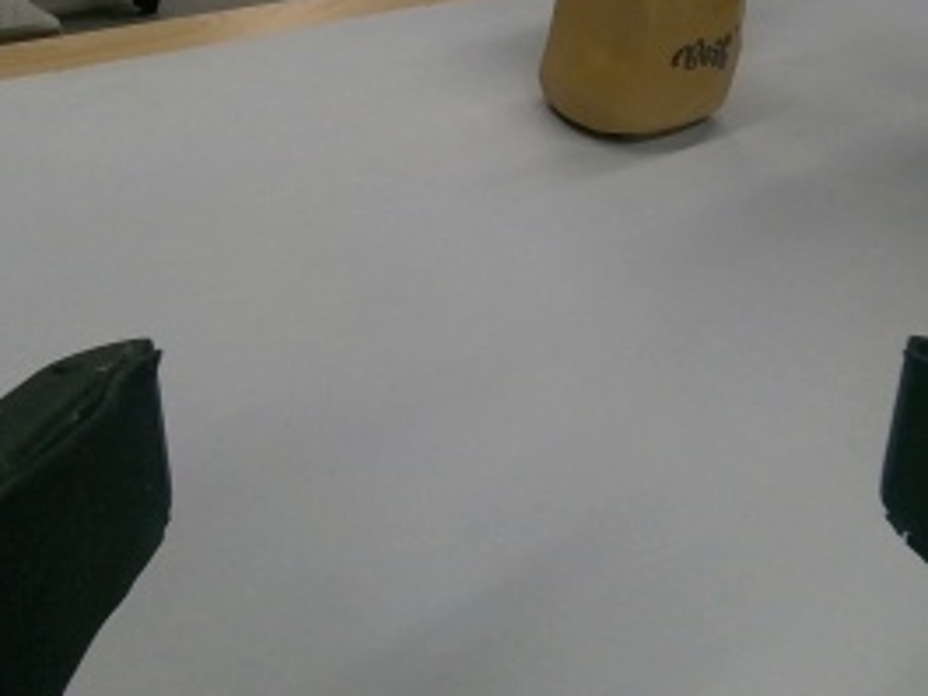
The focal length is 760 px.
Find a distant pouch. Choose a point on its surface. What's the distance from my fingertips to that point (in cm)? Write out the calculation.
Where the fingertips would meet: at (510, 371), depth ≈ 11.4 cm
Distant pouch: at (649, 22), depth ≈ 28.9 cm
Ahead = object depth - fingertip depth = 28.9 - 11.4 = 17.5 cm
Right of the fingertips ≈ 6.8 cm
Down from the fingertips ≈ -12.2 cm
Total distance = sqrt(ahead^2 + right^2 + down^2) = sqrt(17.5^2 + 6.8^2 + (-12.2)^2) = 22.4 cm
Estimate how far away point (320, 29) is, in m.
0.41
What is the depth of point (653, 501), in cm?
18.7
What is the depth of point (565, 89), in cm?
31.9
